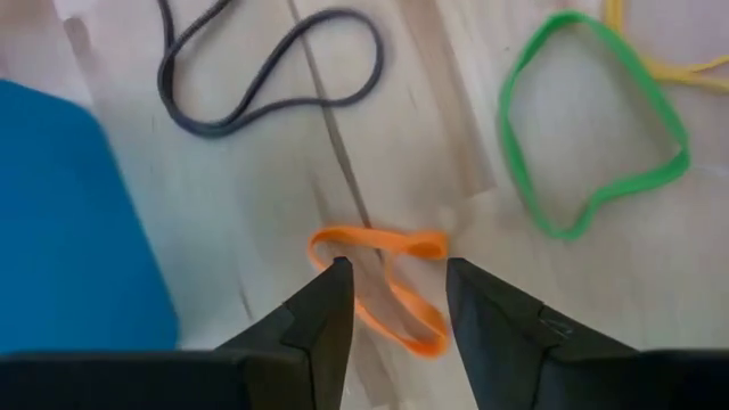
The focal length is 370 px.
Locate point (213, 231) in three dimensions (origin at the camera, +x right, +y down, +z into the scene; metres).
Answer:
(-0.058, 0.009, 0.138)

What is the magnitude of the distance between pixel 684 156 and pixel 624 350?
85mm

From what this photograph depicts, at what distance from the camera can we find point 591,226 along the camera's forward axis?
0.116m

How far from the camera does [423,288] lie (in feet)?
0.418

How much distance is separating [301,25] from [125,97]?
2.88 inches

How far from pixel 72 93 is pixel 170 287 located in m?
0.084

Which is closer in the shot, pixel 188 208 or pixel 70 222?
pixel 70 222

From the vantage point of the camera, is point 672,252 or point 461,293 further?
point 672,252

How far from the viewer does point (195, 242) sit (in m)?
0.140

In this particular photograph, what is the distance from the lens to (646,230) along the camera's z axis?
11.3 centimetres

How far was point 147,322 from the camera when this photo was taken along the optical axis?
0.427 ft

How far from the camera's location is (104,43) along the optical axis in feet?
0.448

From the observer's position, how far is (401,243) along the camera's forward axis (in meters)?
0.125

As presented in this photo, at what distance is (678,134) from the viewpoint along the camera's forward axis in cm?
10.8

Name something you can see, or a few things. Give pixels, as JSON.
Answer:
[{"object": "orange rubber band", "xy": [387, 286]}, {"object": "dark band", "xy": [275, 68]}, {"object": "green band", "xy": [592, 126]}]

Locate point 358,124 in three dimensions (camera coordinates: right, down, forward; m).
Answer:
(-0.003, -0.028, 0.124)

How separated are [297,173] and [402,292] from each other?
0.055 metres

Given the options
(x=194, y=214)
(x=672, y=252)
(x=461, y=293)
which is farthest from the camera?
(x=194, y=214)
